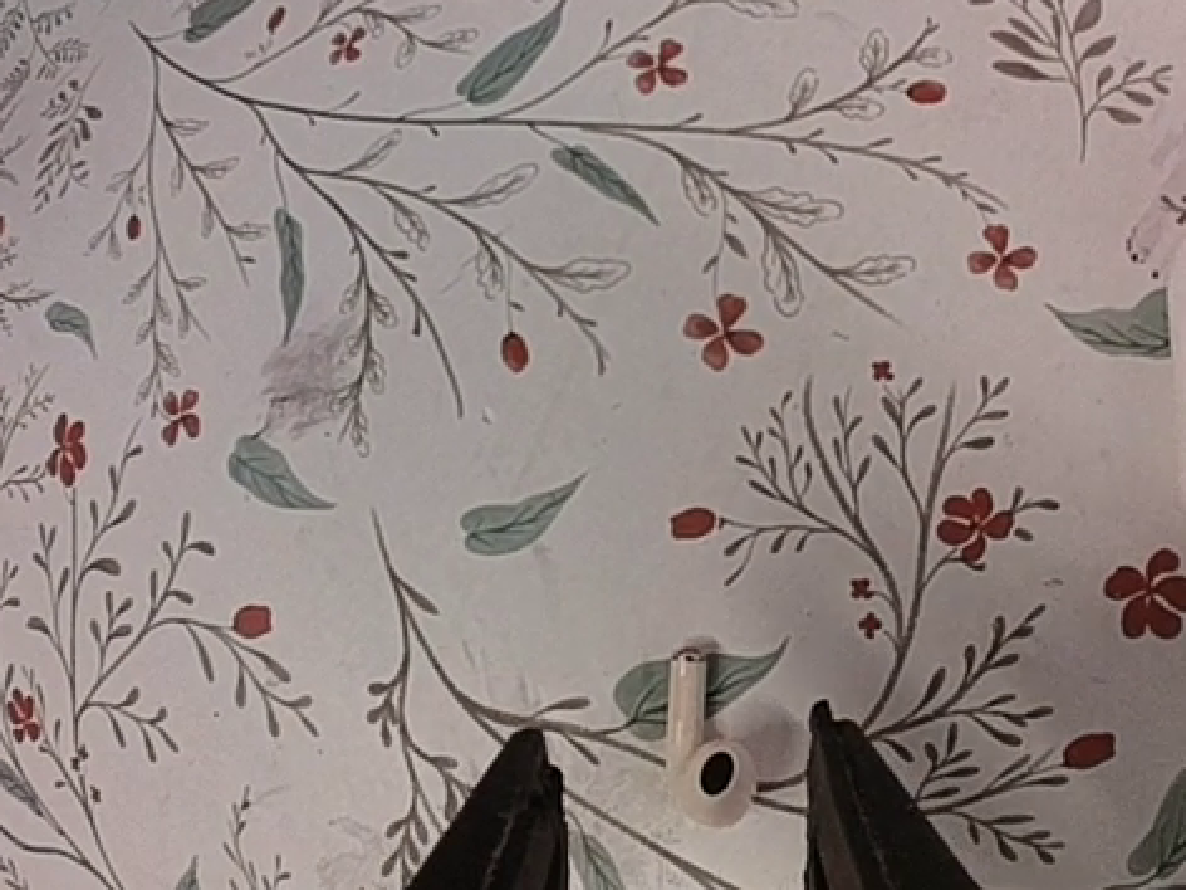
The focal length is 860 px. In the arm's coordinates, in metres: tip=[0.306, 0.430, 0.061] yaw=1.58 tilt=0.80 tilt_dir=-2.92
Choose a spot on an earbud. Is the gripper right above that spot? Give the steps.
Earbud: at (709, 773)
Where the gripper would land: (742, 711)
Gap right in the picture ~ -0.005 m
Gap up in the picture ~ -0.009 m
Picture right, in the arm's axes = (cos(yaw), sin(yaw)) = (cos(1.58), sin(1.58)) = (-0.009, 1.000)
Picture up, in the arm's axes = (-sin(yaw), cos(yaw)) = (-1.000, -0.009)
Move = gap right * picture right + gap up * picture up = -0.005 * (-0.009, 1.000) + (-0.009) * (-1.000, -0.009) = (0.009, -0.005) m
Goal = tip + move = (0.306, 0.430) + (0.009, -0.005) = (0.315, 0.425) m
Length of the move = sqrt(0.009**2 + (-0.005)**2) = 0.010 m
Lined up (within 0.02 m)? 0.010 < 0.02, so yes
